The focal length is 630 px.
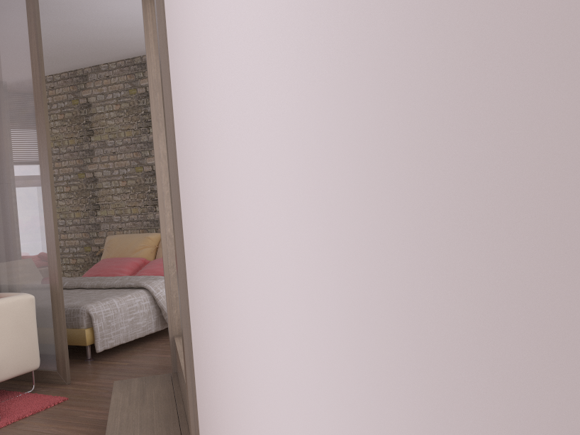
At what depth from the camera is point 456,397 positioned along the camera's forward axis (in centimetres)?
29

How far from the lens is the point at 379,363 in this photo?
392 millimetres

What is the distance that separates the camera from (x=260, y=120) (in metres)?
0.70

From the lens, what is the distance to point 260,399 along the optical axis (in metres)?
0.86

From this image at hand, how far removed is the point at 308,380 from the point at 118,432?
113 inches

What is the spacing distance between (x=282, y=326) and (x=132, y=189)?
778 cm

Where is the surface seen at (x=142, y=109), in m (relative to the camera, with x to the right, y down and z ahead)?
(-1.89, -1.38, 8.02)

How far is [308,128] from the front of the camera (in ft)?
1.65

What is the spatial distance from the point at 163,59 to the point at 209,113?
46.2 inches

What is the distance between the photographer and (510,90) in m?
0.23

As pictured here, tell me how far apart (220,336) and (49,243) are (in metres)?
4.03

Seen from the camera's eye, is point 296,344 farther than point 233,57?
No

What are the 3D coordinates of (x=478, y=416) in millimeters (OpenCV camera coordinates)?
(82, 87, 276)

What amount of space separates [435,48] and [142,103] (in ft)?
26.5

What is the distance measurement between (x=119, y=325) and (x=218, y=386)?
182 inches

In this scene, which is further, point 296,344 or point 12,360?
point 12,360

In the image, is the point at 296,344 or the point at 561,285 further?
the point at 296,344

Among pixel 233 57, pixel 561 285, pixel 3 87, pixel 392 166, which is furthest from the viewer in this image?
pixel 3 87

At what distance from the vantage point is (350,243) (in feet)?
1.40

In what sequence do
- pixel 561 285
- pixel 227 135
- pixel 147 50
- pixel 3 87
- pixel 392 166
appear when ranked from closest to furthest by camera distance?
1. pixel 561 285
2. pixel 392 166
3. pixel 227 135
4. pixel 147 50
5. pixel 3 87

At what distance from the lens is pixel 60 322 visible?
4951mm

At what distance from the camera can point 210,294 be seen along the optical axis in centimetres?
143

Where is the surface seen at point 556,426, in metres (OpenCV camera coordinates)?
(0.09, 0.07, 0.22)
